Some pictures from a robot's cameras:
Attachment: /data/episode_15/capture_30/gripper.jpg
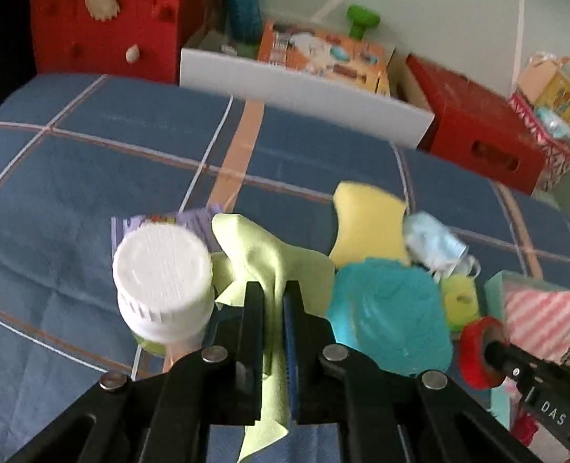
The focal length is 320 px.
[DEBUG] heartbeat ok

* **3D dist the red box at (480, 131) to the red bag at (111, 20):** 0.681 m
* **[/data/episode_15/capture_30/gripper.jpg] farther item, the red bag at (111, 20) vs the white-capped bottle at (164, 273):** the red bag
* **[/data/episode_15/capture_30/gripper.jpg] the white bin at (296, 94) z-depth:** 0.447 m
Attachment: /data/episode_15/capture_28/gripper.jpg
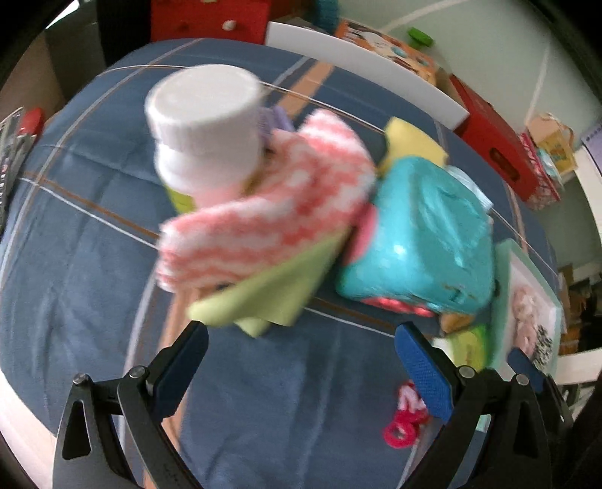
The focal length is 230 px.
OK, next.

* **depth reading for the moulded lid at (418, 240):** 0.090 m
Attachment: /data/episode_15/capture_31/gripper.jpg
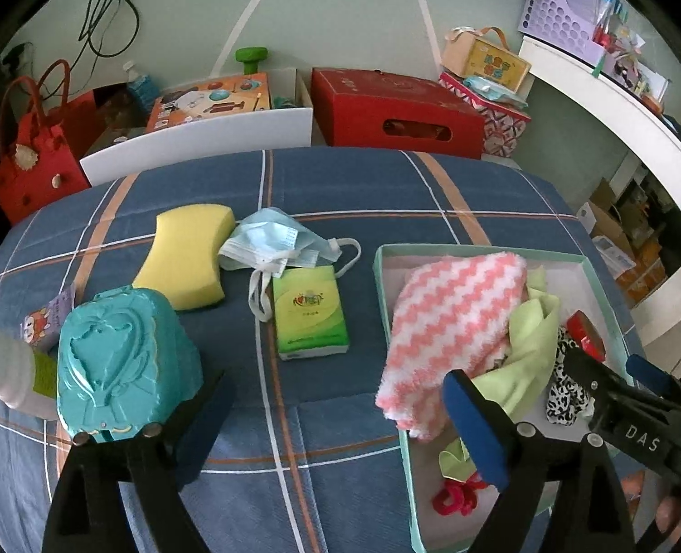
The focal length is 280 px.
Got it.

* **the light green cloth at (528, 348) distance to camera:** 0.144 m
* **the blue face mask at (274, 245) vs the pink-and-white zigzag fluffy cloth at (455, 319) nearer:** the pink-and-white zigzag fluffy cloth
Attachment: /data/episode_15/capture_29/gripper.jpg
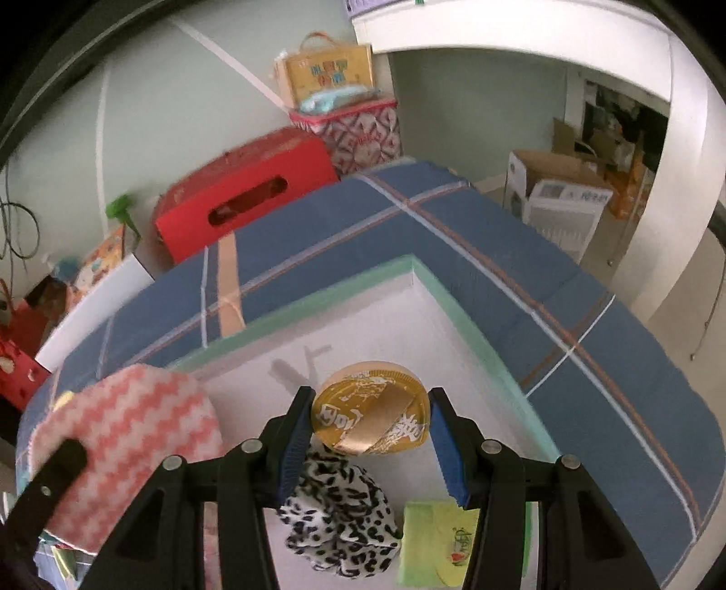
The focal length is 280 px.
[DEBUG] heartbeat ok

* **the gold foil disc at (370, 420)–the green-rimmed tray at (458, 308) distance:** 0.089 m
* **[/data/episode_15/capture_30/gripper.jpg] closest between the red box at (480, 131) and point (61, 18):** point (61, 18)
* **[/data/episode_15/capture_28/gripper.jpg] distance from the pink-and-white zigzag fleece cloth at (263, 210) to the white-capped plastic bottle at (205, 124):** 0.048 m
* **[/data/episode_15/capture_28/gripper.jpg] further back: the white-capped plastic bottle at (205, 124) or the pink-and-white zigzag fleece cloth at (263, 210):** the pink-and-white zigzag fleece cloth
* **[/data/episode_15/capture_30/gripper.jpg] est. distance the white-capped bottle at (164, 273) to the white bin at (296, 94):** 0.380 m
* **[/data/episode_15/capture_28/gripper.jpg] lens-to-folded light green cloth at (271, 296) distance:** 0.127 m
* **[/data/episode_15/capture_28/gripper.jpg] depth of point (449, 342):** 0.149 m
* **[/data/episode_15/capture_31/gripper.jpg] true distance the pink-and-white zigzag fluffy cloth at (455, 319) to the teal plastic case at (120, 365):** 0.194 m
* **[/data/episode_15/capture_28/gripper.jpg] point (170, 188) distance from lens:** 0.105 m
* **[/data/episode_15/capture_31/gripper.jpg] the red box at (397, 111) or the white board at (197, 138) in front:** the white board
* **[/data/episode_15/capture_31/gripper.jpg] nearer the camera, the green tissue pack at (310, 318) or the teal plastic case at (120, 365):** the teal plastic case
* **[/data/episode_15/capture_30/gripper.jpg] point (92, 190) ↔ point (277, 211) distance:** 0.181 m
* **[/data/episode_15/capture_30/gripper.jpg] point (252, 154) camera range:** 0.351 m
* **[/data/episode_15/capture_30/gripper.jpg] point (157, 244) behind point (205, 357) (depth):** 0.078 m
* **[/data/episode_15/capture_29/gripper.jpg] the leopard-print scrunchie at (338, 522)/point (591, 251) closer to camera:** the leopard-print scrunchie at (338, 522)
